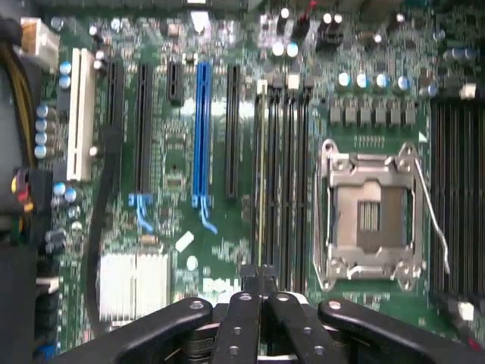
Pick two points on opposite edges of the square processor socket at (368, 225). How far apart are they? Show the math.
True size ≈ 8.5 cm
Edges: (368, 155), (368, 279)
Size in pixels = 279 − 155 = 124 px
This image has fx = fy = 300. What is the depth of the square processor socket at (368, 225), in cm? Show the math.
Distance from the camera = focal length × true size ÷ size in pixels = 300 × 8.5 ÷ 124 = 20.6 cm
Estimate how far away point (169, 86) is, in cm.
20.1
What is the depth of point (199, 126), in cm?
19.9
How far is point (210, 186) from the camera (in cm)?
20.6
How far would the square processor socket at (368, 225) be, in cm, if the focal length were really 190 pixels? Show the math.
Distance from the camera = focal length × true size ÷ size in pixels = 190 × 8.5 ÷ 124 = 13.0 cm
